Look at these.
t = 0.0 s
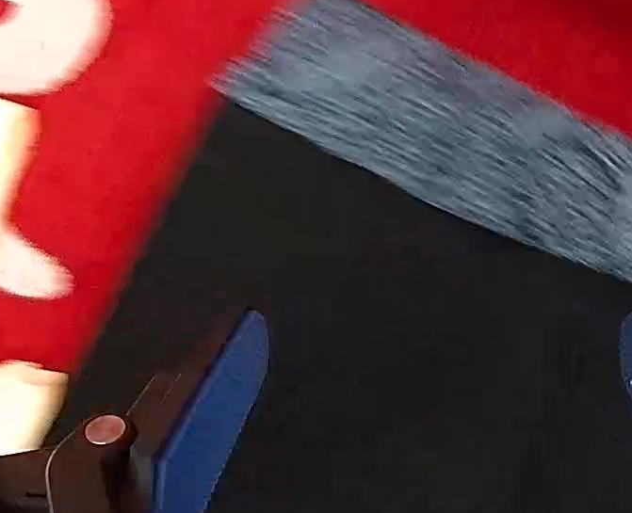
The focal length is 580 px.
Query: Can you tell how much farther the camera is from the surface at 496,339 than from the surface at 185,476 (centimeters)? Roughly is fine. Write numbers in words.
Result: nine centimetres
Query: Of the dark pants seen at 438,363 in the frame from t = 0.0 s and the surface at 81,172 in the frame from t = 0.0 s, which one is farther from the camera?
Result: the surface at 81,172 in the frame from t = 0.0 s
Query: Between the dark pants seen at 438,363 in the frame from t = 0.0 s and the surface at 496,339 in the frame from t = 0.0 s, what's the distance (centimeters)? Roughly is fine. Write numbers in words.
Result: two centimetres
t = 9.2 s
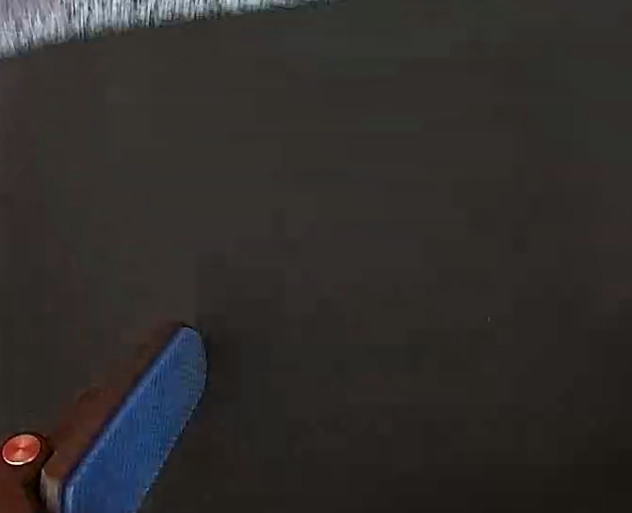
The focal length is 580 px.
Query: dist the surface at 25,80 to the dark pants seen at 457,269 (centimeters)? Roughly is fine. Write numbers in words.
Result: sixteen centimetres
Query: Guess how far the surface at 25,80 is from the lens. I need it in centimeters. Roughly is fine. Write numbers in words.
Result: nineteen centimetres
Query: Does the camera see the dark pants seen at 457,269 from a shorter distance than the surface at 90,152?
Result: yes
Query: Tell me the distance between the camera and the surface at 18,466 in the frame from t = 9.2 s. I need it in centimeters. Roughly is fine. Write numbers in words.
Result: eight centimetres
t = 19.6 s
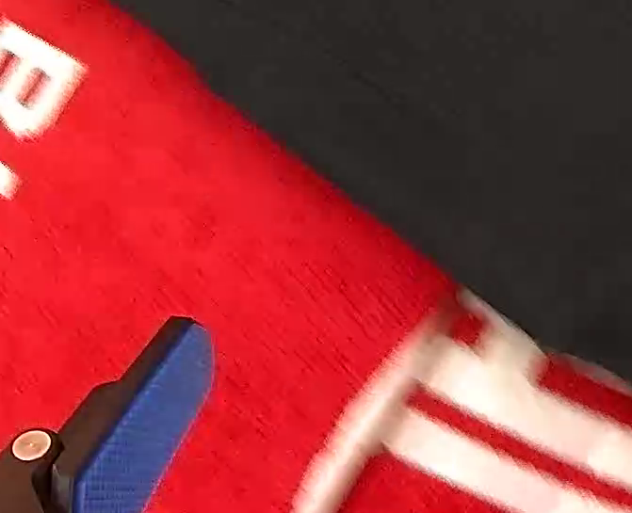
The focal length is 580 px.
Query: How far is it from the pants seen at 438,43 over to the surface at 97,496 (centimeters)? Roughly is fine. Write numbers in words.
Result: fourteen centimetres
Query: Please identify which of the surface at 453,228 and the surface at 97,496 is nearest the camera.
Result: the surface at 97,496
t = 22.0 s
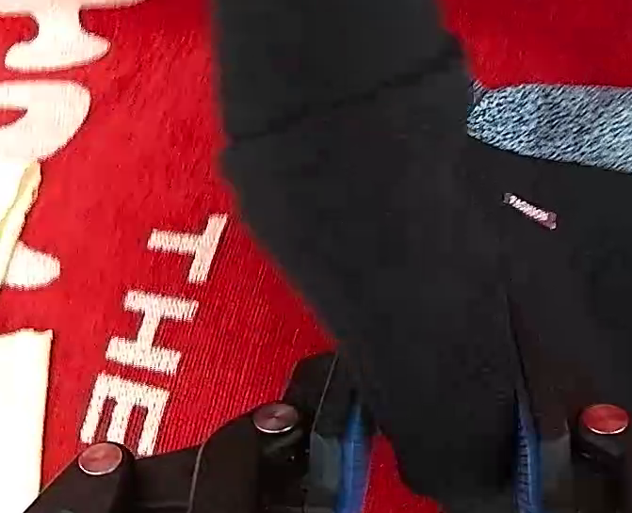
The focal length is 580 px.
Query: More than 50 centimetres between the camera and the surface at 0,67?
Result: no
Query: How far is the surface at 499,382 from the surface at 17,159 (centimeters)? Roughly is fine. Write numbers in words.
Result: twenty-eight centimetres
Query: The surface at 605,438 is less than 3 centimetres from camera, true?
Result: no
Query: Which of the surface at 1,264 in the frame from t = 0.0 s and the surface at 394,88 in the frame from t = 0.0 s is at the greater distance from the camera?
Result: the surface at 1,264 in the frame from t = 0.0 s
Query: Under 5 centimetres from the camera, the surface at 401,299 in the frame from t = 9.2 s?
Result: no
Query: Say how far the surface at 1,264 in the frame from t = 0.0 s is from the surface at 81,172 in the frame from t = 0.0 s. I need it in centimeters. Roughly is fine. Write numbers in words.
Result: five centimetres
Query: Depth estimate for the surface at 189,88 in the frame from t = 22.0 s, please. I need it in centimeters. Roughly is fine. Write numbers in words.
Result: twenty-seven centimetres
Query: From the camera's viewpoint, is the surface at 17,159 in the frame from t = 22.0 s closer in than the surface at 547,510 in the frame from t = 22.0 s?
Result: no
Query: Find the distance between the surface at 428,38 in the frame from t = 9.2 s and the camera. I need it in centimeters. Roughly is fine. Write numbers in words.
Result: thirteen centimetres
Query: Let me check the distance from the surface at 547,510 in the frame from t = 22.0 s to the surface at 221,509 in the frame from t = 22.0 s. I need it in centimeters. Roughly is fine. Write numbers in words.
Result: four centimetres
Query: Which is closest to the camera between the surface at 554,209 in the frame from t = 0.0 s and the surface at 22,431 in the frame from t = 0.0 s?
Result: the surface at 554,209 in the frame from t = 0.0 s
